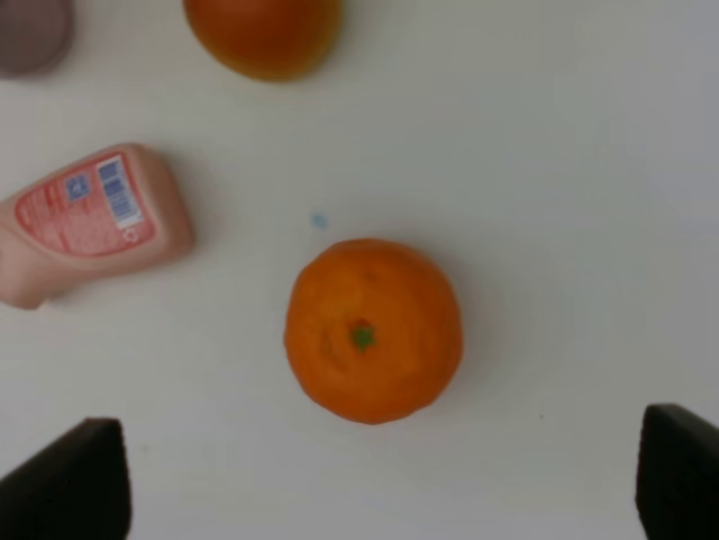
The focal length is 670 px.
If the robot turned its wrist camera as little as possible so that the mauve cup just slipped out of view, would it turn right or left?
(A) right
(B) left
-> (A)
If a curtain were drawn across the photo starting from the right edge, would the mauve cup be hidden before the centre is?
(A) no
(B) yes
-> (A)
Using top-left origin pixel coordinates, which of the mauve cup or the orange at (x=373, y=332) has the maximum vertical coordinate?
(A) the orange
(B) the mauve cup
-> (A)
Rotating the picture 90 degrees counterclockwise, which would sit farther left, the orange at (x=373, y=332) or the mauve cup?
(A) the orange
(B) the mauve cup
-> (B)
